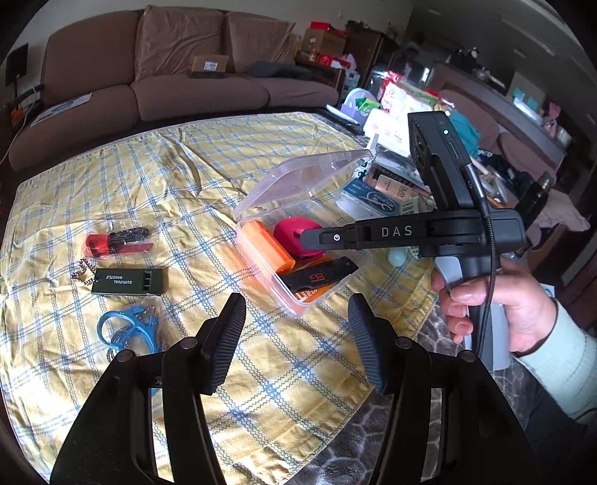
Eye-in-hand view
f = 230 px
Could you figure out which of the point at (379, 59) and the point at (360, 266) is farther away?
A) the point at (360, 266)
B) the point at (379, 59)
B) the point at (379, 59)
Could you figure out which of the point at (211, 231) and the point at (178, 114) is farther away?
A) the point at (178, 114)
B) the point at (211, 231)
A) the point at (178, 114)
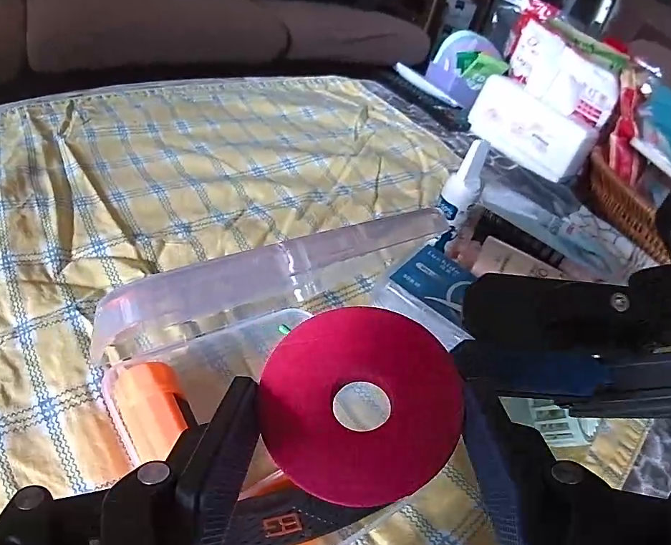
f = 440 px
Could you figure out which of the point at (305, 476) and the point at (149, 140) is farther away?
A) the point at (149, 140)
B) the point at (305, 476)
A) the point at (149, 140)
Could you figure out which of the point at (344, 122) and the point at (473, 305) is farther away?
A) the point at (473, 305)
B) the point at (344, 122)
B) the point at (344, 122)
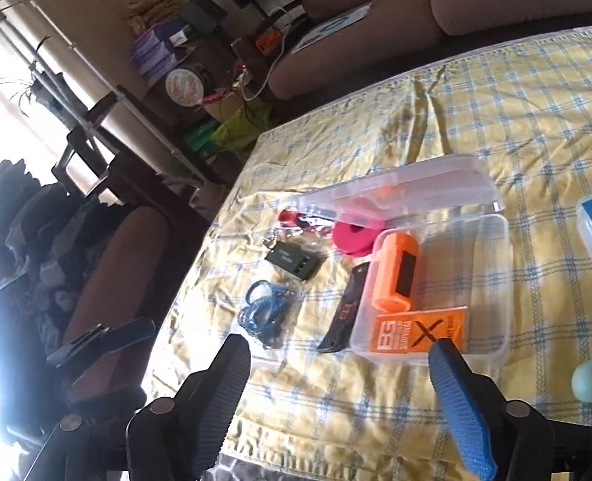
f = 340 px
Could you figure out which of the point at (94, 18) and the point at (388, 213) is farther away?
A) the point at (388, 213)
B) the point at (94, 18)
B) the point at (94, 18)
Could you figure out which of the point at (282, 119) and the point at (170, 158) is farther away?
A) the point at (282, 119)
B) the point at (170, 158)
B) the point at (170, 158)
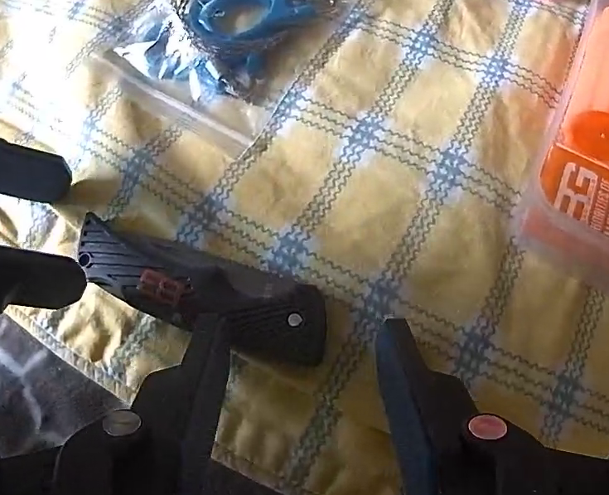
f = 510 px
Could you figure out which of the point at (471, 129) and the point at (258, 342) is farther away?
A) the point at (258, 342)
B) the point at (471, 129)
B) the point at (471, 129)
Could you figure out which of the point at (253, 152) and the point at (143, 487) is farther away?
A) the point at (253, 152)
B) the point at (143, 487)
A) the point at (253, 152)
